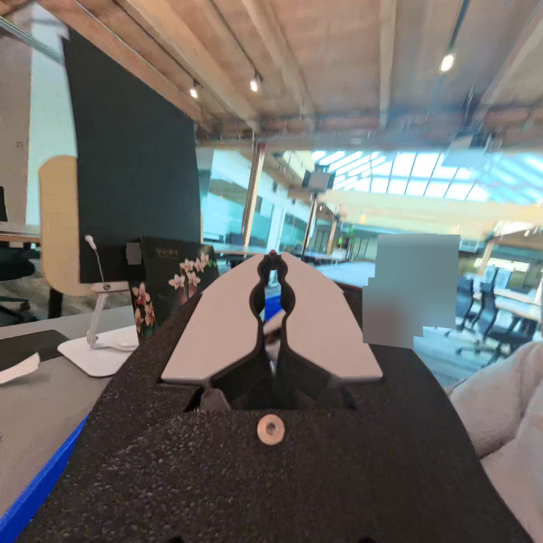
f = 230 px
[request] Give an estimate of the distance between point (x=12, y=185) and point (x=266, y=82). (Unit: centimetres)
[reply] 432 cm.
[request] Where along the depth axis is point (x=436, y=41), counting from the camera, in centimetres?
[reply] 254 cm.
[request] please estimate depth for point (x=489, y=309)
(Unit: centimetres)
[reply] 278 cm.
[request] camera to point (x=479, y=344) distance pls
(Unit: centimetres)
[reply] 343 cm.
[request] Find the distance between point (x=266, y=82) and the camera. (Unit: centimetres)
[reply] 372 cm.
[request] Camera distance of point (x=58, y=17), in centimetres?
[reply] 283 cm.
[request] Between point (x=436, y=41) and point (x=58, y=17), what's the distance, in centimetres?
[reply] 453 cm.
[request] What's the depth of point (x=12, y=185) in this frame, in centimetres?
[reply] 355 cm.
